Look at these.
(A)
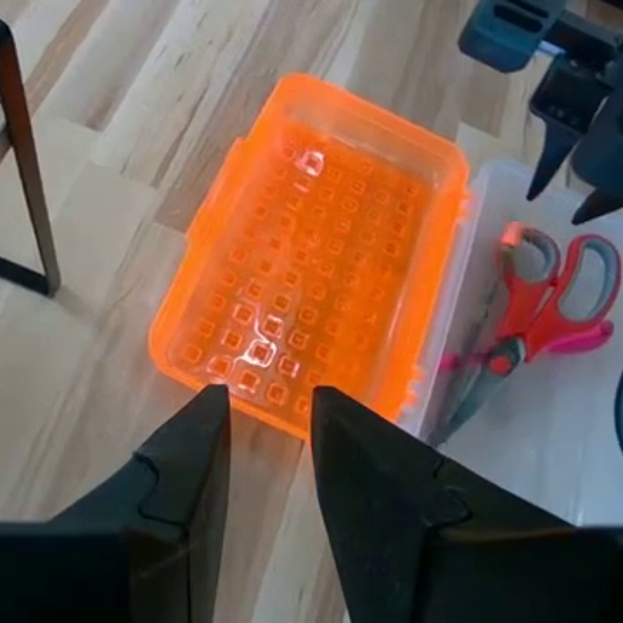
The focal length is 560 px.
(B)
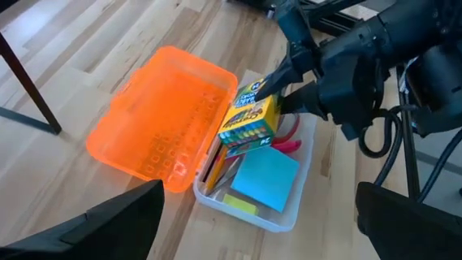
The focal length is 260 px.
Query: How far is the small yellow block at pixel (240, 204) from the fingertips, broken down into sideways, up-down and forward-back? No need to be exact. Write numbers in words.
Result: Left: one inch, then down: five inches, then forward: eight inches
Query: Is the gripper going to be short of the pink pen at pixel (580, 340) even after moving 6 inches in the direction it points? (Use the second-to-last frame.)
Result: Yep
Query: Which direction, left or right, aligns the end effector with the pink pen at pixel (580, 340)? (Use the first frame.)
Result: Right
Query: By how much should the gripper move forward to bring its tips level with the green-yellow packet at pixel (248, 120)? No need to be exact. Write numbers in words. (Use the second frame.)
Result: Eight inches
